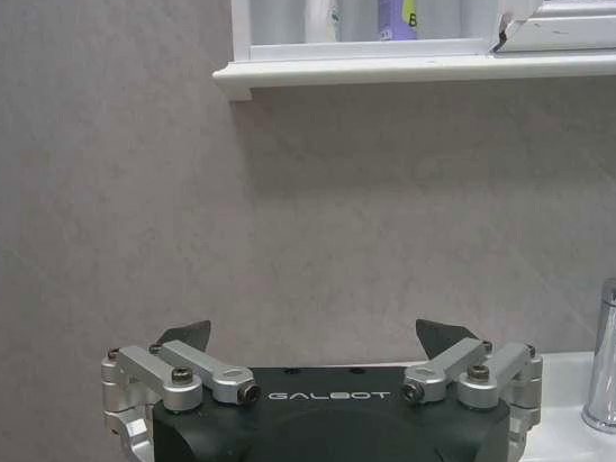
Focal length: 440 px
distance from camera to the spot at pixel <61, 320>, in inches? 23.0 in
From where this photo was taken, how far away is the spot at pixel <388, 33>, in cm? 49.3 cm
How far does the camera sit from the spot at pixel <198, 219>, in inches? 22.7 in
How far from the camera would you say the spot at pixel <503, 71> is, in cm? 47.0 cm
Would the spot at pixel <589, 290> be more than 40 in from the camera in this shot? nope
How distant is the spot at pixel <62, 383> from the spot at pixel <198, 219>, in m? 0.302 m
